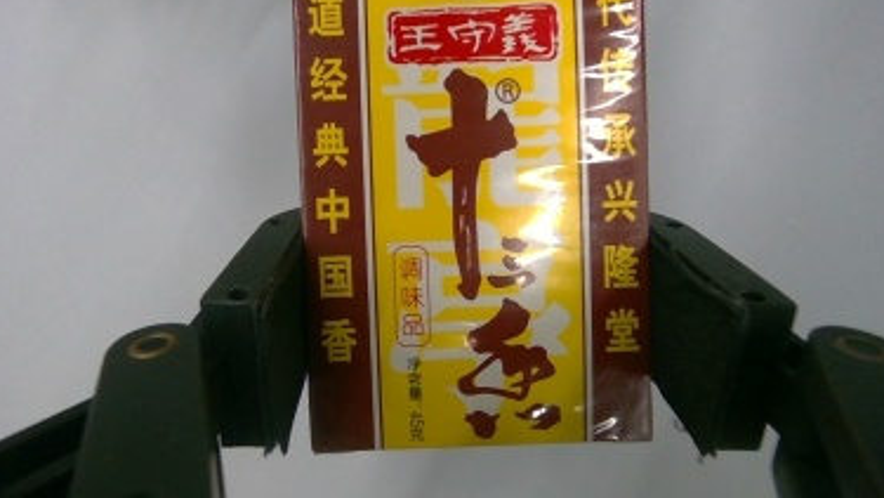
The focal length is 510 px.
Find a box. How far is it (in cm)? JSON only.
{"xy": [472, 34], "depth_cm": 7.4}
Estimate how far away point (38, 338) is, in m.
0.212
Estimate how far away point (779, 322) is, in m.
0.060
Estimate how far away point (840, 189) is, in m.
0.142
